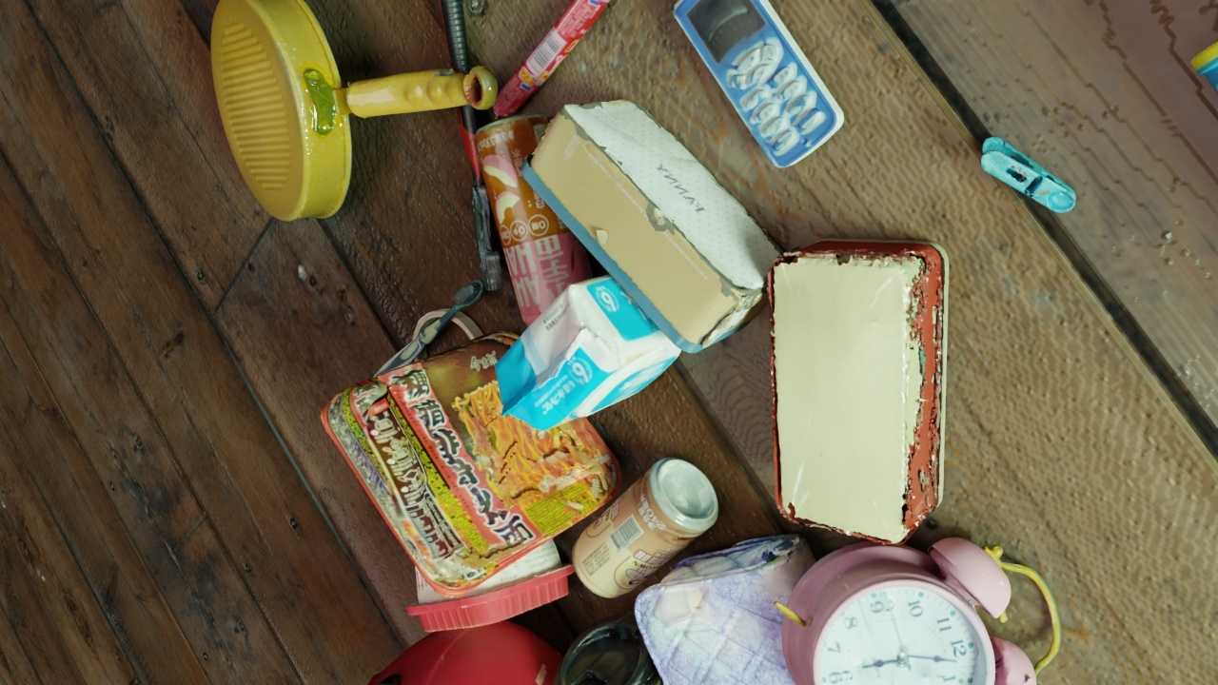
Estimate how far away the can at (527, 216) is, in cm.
62.4
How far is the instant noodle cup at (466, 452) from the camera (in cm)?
64.0
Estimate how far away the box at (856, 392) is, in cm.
50.2
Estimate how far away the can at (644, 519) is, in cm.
63.9
